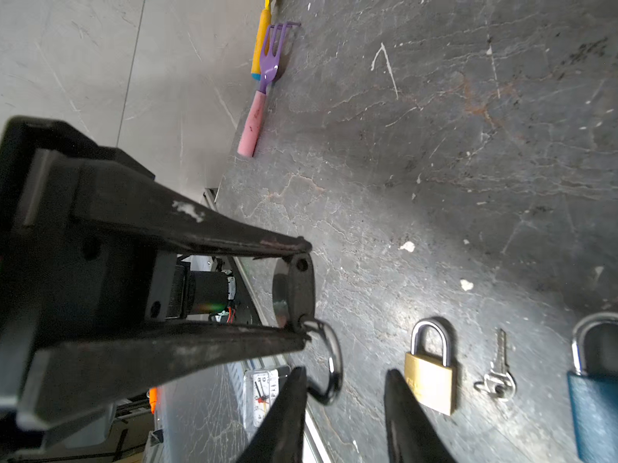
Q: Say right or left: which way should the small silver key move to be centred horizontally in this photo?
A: left
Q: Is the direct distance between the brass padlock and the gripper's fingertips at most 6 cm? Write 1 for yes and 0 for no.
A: 0
